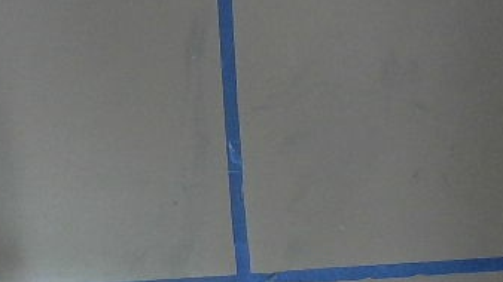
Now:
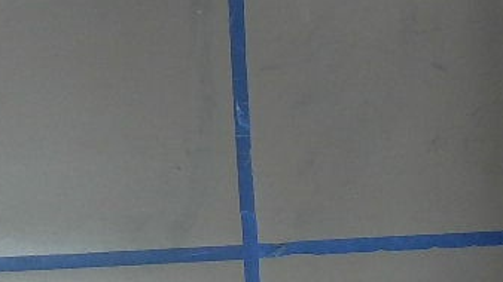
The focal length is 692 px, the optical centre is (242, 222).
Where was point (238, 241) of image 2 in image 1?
[232, 271]
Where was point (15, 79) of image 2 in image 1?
[20, 121]
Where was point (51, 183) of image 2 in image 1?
[54, 219]
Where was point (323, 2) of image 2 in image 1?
[309, 46]
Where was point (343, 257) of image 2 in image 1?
out of view
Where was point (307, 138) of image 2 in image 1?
[295, 174]
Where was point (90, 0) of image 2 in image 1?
[90, 48]
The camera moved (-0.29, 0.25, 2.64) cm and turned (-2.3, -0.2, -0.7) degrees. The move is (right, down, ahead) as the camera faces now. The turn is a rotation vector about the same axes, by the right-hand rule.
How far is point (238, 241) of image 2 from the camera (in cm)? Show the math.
In image 1: (232, 271)
Lens distortion: small
Without the rotation = (232, 271) rotated by (2.3, 0.2, 0.7) degrees = (234, 243)
Disparity in x = 234 - 238 = -4 px, too small to triangulate
Depth by eye ≈ 46.4 cm
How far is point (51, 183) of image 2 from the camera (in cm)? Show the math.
In image 1: (54, 219)
Lens distortion: small
Without the rotation = (54, 219) rotated by (2.3, 0.2, 0.7) degrees = (57, 189)
Disparity in x = 57 - 51 = 6 px, too small to triangulate
Depth by eye ≈ 46.1 cm
